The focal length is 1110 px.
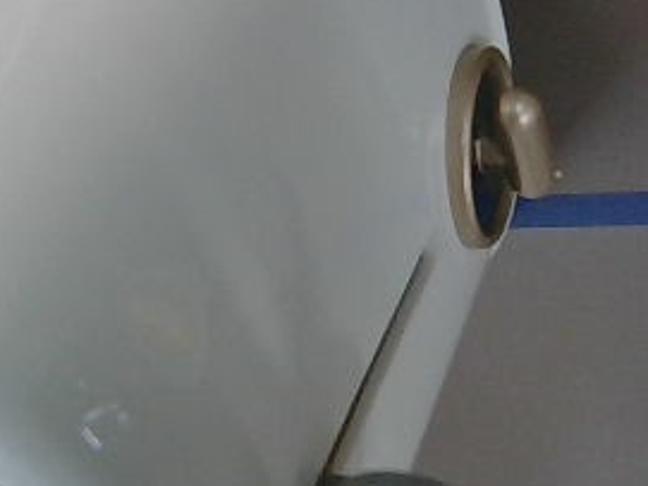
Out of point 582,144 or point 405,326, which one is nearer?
point 405,326

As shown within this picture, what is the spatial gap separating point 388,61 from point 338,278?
40 mm

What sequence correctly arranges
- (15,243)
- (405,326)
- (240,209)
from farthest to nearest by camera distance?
(405,326)
(240,209)
(15,243)

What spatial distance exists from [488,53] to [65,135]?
3.87 inches

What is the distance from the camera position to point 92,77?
146 mm

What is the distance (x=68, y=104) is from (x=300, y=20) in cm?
4.3

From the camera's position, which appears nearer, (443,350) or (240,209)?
(240,209)

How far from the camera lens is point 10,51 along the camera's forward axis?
14.7 centimetres

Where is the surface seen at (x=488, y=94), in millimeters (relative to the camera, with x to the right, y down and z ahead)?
(31, -28, 210)

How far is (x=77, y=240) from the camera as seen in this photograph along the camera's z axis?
13.3 centimetres

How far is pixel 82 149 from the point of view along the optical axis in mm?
139

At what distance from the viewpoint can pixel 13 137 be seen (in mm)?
136

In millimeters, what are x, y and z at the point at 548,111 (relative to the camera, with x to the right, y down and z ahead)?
(52, -30, 255)

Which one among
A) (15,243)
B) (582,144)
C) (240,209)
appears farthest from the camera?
(582,144)

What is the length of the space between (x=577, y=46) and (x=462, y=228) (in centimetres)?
6.2

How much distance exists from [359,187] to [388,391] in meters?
0.033

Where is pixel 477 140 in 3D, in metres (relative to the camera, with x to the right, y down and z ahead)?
(0.029, -0.019, 0.207)

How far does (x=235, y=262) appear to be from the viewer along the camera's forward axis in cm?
14.9

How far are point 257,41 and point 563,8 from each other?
9.9 centimetres

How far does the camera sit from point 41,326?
0.419 feet

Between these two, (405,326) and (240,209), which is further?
(405,326)

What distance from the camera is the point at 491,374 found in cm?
31.7

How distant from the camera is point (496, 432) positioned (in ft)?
1.092
